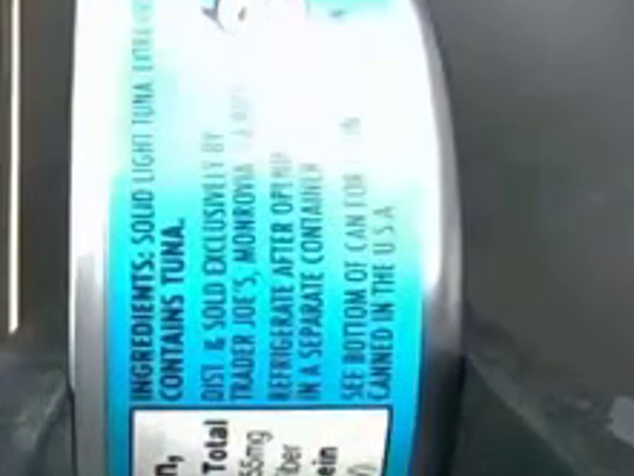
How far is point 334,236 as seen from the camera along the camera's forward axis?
8.2cm

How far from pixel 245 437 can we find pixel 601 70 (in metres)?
0.214

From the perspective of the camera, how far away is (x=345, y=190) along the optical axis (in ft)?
0.271

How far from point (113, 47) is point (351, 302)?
3.1 centimetres

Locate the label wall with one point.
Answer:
[248,233]

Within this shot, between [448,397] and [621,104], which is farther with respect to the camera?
[621,104]

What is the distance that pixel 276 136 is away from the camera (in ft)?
0.269

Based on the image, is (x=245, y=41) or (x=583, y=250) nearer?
(x=245, y=41)

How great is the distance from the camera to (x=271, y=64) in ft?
0.277

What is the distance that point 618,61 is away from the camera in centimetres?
26.7

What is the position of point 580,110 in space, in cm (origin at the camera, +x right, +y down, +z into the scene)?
(7.1, -3.6, 26.8)

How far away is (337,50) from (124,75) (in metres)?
0.020

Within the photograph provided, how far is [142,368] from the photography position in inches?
3.14

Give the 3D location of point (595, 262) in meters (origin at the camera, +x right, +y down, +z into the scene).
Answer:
(0.069, 0.005, 0.250)

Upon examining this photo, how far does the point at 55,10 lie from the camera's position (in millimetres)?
445

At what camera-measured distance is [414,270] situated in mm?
84

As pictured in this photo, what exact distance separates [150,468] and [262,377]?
0.013m
